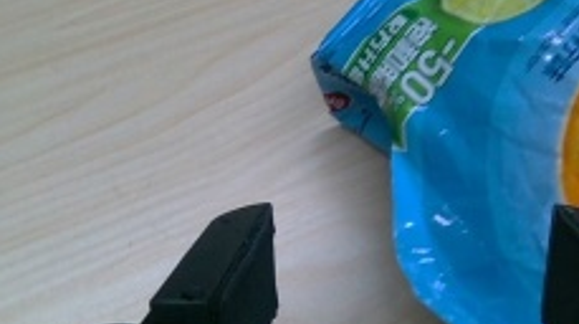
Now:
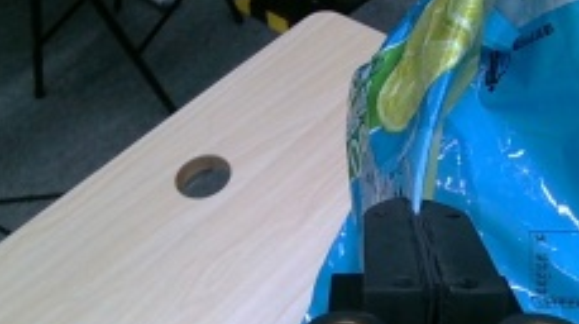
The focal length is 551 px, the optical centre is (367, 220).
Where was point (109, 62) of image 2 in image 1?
out of view
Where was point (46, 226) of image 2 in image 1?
out of view
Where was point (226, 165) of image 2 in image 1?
out of view
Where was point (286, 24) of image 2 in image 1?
out of view
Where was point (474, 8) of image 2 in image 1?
out of view
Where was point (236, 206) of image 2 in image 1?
out of view
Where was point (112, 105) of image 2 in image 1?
out of view
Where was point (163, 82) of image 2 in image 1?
out of view
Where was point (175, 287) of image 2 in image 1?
out of view
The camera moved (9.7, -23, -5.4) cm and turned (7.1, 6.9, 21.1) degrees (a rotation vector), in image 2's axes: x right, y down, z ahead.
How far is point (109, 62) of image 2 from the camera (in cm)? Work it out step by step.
Match in image 1: out of view, so can't triangulate
Depth by eye ≈ 160.6 cm
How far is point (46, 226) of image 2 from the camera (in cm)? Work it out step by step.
Match in image 1: out of view, so can't triangulate
Depth by eye ≈ 46.2 cm
